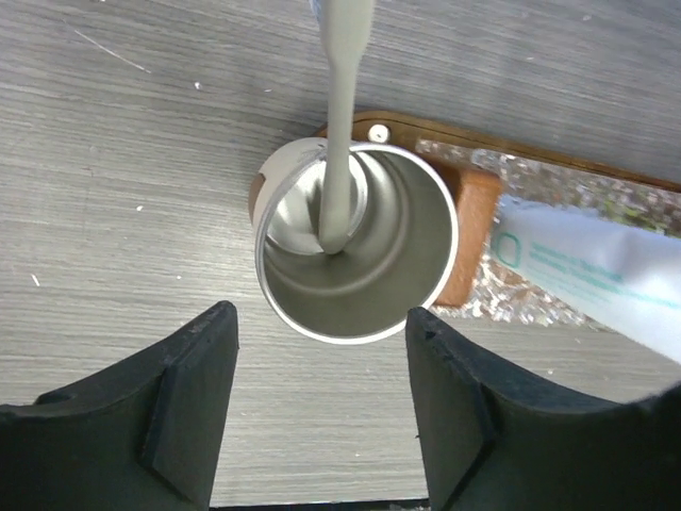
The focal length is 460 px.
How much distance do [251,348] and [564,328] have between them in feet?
0.797

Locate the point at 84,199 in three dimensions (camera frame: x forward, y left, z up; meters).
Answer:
(0.239, 0.136, 0.030)

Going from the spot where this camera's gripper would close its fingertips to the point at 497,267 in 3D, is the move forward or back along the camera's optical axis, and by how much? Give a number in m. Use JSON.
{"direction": "forward", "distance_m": 0.061}

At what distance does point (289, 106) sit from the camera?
0.252 metres

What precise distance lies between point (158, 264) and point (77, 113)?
0.089m

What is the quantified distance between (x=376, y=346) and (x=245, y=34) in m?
0.210

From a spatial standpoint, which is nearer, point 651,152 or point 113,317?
point 113,317

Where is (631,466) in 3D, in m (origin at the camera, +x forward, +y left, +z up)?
(0.045, -0.028, -0.020)

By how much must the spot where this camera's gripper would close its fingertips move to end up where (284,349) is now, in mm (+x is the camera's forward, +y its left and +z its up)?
(153, 30, -43)

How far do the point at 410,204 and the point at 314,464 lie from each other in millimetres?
236

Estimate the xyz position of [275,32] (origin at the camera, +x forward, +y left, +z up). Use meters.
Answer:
(0.237, 0.034, 0.116)

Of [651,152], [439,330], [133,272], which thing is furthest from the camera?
[651,152]

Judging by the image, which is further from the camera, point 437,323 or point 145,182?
point 145,182

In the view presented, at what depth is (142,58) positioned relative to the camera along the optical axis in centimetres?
22.5

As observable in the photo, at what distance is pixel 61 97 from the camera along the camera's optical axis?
22.1 cm

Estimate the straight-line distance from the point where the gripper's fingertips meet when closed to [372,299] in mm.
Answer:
56

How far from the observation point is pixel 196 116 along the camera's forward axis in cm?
24.1

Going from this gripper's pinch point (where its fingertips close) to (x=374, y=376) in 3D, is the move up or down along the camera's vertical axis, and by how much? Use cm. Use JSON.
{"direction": "down", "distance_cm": 6.8}

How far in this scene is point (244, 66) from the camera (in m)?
0.239

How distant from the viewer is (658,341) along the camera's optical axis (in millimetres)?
155

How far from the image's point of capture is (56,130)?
225 millimetres

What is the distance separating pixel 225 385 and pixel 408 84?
20.4 cm

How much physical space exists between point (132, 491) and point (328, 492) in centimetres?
32.5

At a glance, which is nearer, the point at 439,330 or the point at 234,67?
the point at 439,330

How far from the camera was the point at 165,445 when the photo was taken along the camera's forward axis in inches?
3.20

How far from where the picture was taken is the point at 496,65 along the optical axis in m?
0.276

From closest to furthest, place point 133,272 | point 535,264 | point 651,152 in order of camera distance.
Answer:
point 535,264, point 133,272, point 651,152
